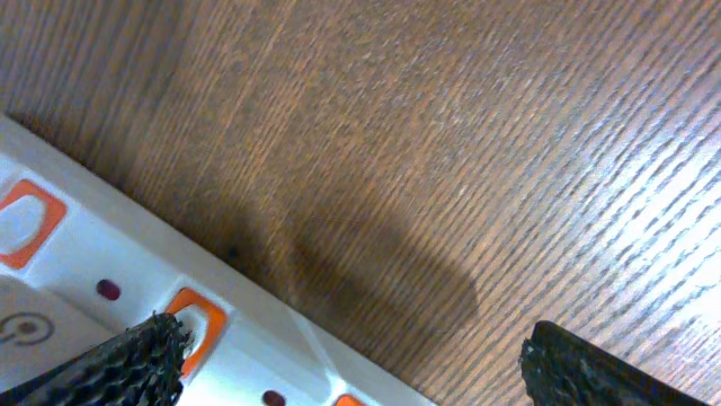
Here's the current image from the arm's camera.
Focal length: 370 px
The orange-red switch located at (194, 309) is on the left or the right of the end effector?
left
What's the remaining forward stroke to the orange-red switch located at (194, 309)? In centimetres, please. Digits only.
0.8
